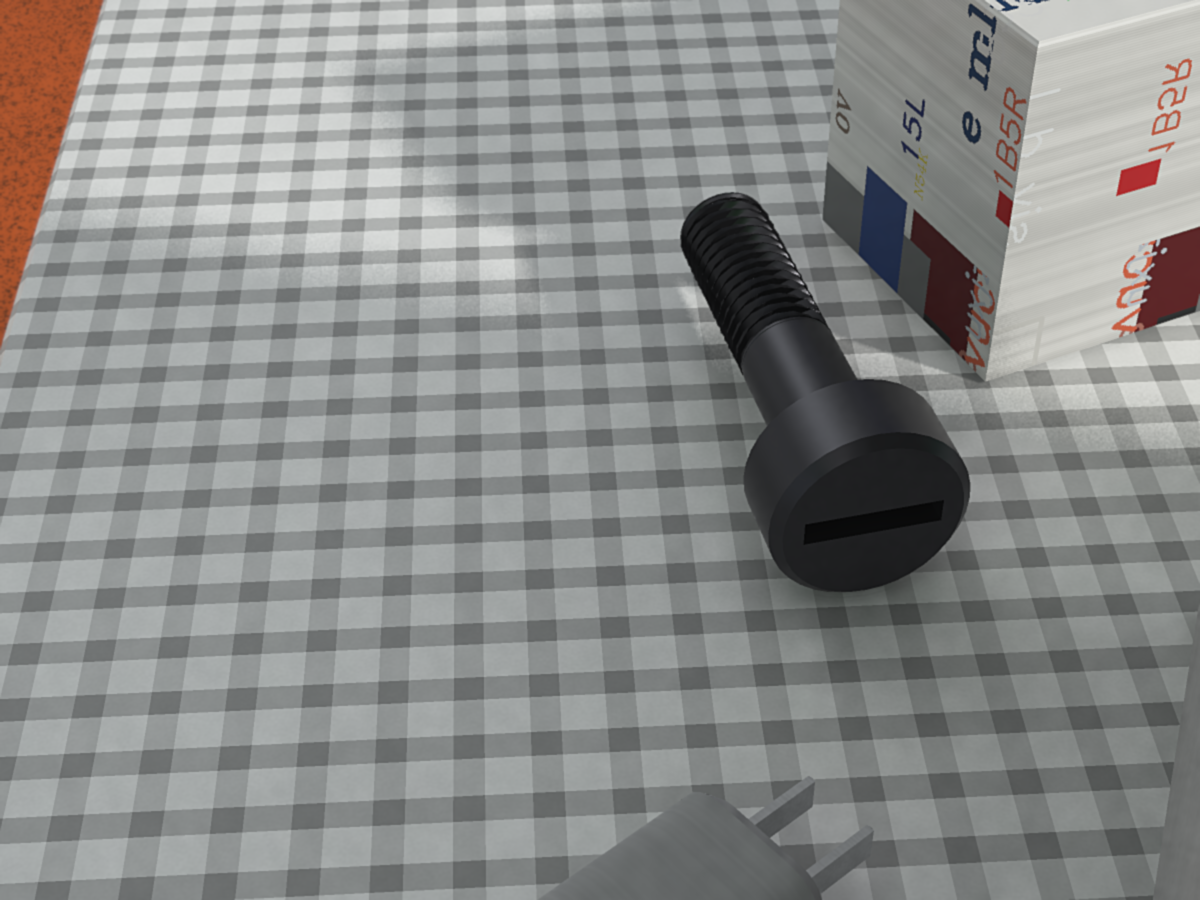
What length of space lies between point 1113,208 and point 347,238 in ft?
0.562

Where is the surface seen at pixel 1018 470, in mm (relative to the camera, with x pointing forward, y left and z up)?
(381, -83, -4)

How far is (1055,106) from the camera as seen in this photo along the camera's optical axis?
36.1 cm

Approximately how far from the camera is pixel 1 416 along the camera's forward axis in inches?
15.59

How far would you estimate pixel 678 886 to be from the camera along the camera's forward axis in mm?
278

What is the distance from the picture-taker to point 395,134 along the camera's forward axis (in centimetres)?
47.7

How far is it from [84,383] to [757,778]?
0.172 m

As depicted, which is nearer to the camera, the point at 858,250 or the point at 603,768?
the point at 603,768

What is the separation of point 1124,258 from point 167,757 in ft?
0.705

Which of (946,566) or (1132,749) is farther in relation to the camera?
(946,566)

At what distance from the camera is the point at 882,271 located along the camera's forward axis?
42.7 centimetres

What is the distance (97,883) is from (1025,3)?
228 mm

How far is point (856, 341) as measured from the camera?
1.353ft

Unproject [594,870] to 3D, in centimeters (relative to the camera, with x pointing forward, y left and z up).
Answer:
(28.1, 0.1, -6.1)

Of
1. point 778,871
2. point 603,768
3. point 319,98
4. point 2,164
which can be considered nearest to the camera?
point 778,871

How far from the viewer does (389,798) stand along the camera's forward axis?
12.60 inches

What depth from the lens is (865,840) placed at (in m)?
0.295

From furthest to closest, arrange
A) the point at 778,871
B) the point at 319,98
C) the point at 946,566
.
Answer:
the point at 319,98, the point at 946,566, the point at 778,871

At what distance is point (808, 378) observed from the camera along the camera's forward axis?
358 mm

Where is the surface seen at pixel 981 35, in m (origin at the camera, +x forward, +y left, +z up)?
(0.365, -0.072, 0.079)

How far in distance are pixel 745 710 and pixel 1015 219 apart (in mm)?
113

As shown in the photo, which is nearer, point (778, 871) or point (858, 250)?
point (778, 871)
